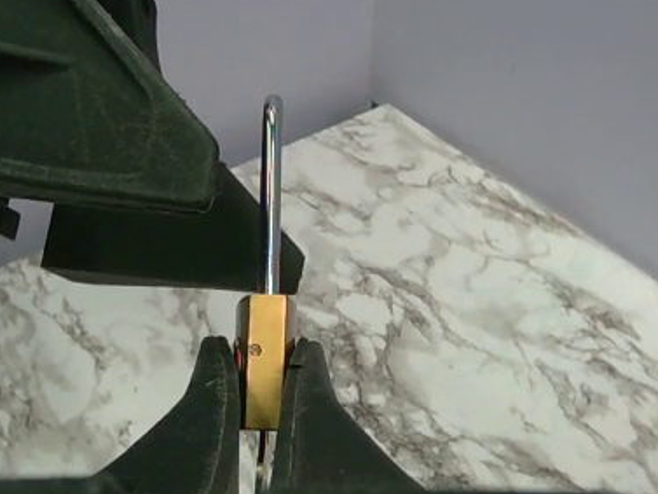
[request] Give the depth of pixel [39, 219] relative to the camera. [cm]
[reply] 71.2 centimeters
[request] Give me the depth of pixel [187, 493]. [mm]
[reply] 73 millimeters
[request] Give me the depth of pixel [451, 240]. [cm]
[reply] 72.0 centimeters
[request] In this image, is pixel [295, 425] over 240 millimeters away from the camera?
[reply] No
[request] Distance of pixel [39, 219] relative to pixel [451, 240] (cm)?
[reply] 43.4 centimeters
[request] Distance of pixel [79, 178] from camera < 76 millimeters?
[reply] No
